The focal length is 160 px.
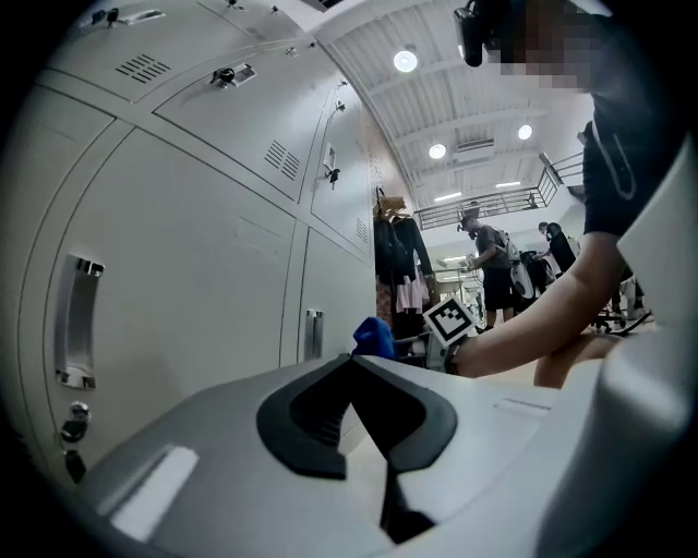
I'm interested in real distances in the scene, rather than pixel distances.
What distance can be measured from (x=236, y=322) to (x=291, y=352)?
0.092m

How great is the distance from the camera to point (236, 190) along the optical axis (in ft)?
0.582

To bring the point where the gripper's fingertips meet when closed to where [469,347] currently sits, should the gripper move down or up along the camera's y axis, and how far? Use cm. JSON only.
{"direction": "down", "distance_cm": 5.6}

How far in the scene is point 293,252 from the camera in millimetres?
253

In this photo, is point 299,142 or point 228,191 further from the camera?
point 299,142

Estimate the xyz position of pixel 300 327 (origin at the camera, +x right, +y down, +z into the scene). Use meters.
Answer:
(-0.076, 0.076, 0.241)

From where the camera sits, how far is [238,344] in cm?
16.0

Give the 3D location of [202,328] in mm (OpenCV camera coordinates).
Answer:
(-150, 52, 131)

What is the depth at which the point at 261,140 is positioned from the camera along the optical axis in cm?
21.2

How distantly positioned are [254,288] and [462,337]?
12.16 inches

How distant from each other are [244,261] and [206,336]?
9.7 cm

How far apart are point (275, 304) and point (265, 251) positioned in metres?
0.075

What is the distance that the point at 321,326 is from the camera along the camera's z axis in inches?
10.91

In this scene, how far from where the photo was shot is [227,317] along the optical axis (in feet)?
0.511

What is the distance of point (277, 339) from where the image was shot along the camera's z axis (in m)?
0.204

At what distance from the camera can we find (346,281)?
362 mm

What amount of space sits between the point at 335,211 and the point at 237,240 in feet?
0.802

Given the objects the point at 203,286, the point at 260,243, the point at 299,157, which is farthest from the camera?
the point at 299,157

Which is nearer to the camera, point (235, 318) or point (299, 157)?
point (235, 318)

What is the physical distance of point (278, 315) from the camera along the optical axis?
8.39 inches

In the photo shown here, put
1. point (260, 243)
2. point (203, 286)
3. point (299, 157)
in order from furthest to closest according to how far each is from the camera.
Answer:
1. point (299, 157)
2. point (260, 243)
3. point (203, 286)

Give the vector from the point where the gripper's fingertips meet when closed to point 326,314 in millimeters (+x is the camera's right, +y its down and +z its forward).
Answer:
(-50, 14, 185)

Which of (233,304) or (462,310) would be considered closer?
(233,304)

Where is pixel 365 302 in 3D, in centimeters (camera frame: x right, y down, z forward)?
(4.2, 6.4, 42.2)

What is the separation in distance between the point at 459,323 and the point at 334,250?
0.269 metres

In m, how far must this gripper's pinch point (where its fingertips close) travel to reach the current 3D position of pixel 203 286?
0.169

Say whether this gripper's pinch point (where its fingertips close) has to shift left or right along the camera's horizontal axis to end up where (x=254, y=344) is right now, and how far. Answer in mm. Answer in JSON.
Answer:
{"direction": "left", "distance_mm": 124}
